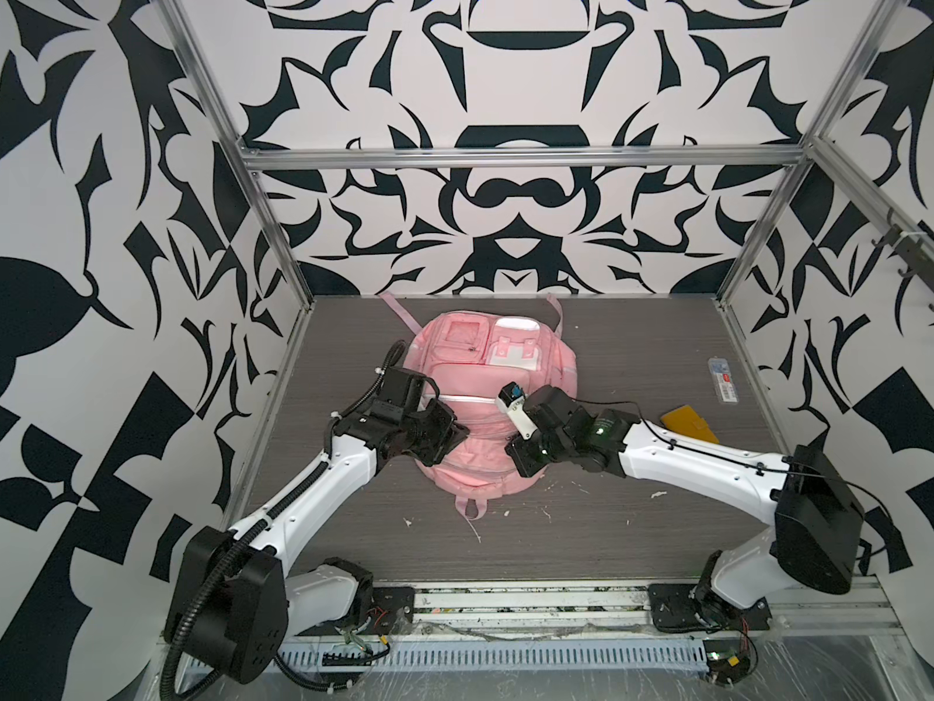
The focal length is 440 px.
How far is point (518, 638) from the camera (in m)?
0.732
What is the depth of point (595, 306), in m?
1.274
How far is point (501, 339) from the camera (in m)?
1.006
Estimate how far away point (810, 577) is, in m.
0.459
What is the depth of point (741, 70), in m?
0.849
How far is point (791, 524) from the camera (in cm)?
42.4
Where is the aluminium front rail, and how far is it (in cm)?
(440, 607), 76.7 cm
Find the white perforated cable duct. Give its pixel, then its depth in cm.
(509, 653), 72.0 cm
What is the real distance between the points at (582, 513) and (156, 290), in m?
0.858
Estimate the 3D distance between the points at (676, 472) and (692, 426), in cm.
48.8
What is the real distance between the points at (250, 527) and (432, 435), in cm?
32.1
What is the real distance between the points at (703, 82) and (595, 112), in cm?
20.9
